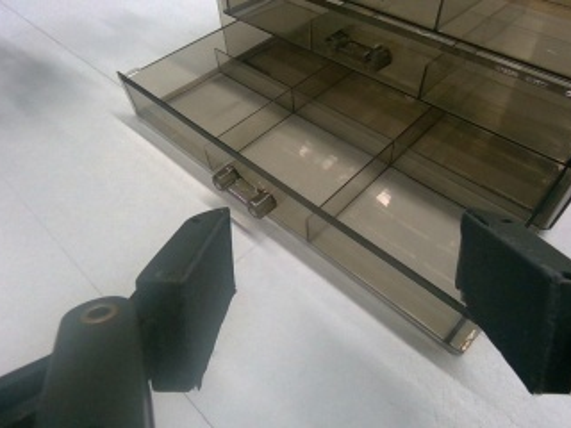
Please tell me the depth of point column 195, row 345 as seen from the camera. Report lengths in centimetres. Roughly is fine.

7 cm

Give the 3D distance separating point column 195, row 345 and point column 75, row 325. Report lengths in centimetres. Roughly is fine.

2 cm

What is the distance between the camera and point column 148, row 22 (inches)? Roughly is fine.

13 in

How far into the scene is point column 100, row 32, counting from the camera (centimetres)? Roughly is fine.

33 cm

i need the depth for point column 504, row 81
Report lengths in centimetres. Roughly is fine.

15 cm

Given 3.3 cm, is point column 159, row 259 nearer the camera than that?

No

